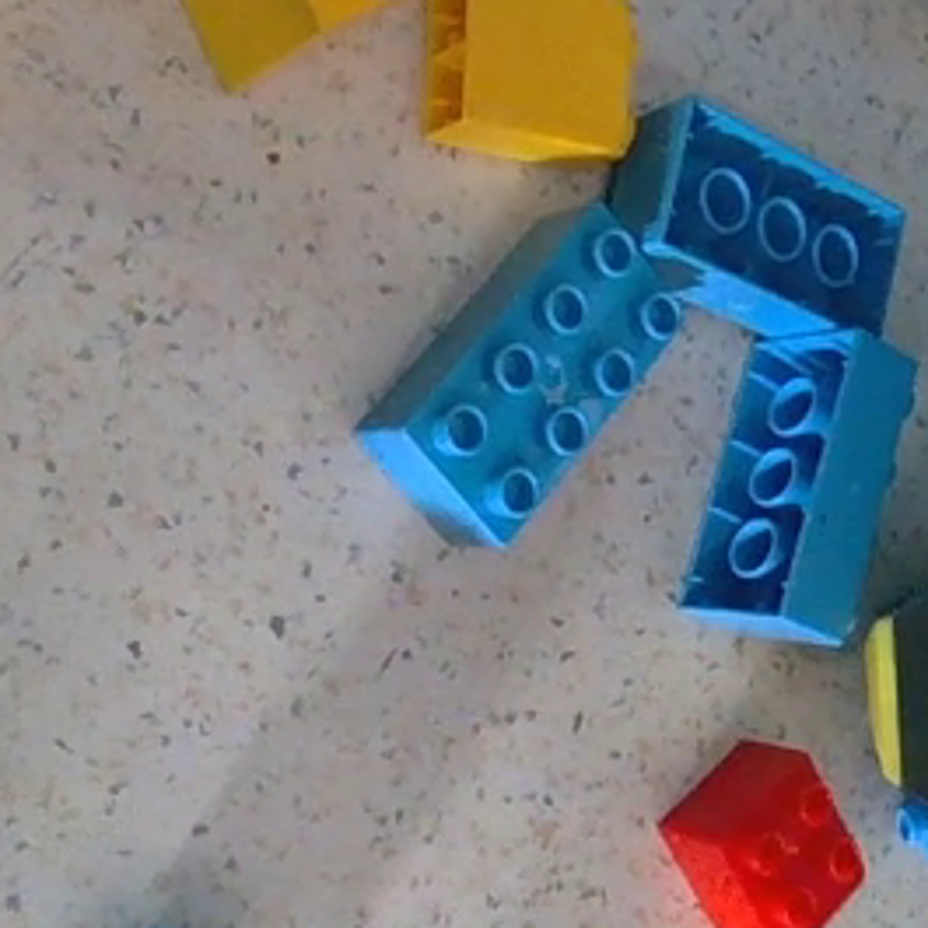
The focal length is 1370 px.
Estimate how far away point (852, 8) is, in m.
0.317
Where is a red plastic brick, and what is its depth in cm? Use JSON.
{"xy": [765, 852], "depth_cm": 28.6}
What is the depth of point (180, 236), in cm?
24.2
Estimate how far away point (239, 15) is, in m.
0.227
